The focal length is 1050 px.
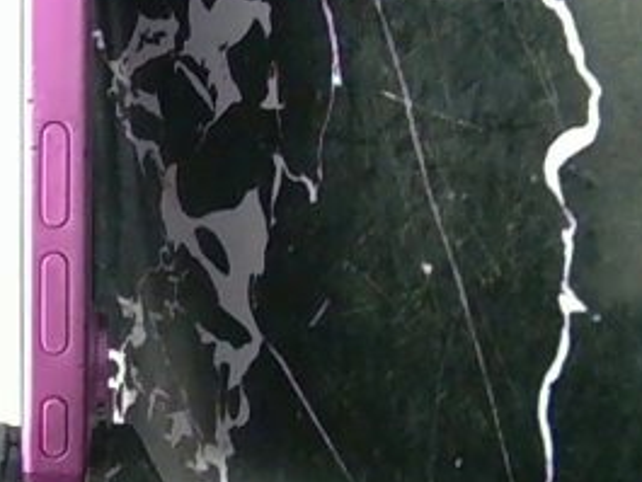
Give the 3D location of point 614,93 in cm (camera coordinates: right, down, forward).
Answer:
(2.9, -1.5, 11.8)

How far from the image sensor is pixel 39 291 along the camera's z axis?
0.375ft

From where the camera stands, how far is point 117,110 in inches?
7.26

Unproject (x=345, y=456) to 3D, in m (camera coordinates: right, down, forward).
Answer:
(0.003, 0.031, 0.154)

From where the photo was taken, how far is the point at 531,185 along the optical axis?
127 millimetres

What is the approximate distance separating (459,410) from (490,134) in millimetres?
35

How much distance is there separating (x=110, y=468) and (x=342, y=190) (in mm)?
52

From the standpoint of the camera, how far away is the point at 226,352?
171 millimetres

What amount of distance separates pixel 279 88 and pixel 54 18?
0.050 m

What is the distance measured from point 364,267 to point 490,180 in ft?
0.078

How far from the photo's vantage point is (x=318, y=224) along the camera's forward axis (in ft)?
0.498

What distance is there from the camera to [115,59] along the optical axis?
0.183 metres

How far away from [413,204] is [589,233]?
0.024 meters

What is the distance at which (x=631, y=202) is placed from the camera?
0.119m

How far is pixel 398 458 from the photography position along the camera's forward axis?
146 mm

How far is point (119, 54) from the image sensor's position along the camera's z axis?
182 millimetres

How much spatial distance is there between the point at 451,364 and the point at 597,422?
20mm

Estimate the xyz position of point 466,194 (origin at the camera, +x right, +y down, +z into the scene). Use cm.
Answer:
(1.7, -0.5, 13.3)
